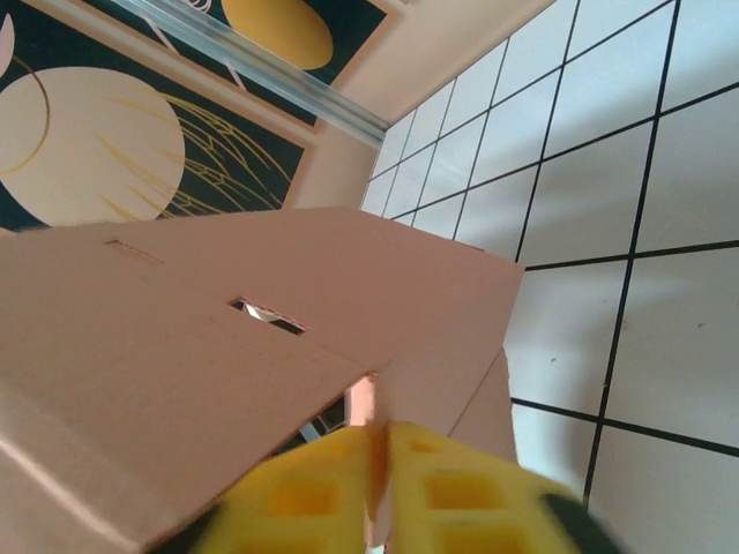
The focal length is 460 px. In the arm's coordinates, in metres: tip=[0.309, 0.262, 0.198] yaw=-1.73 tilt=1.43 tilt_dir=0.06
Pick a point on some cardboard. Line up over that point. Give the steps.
Cardboard: at (147, 392)
Spot straight below the gripper: (379, 450)
Offset right in the picture ≈ 0.004 m
Offset up in the picture ≈ -0.004 m
Picture right, in the arm's axes = (cos(yaw), sin(yaw)) = (cos(-1.73), sin(-1.73)) = (-0.159, -0.987)
Picture up, in the arm's axes = (-sin(yaw), cos(yaw)) = (0.987, -0.159)
Move = offset right · picture right + offset up · picture up = 0.004 · (-0.159, -0.987) + (-0.004) · (0.987, -0.159) = (-0.005, -0.003) m
New position = tip + move = (0.309, 0.262) + (-0.005, -0.003) = (0.304, 0.259) m
Distance to move = √((-0.005)² + (-0.003)²) = 0.006 m
Lined up already (within 0.02 m)? 0.006 < 0.02, so yes
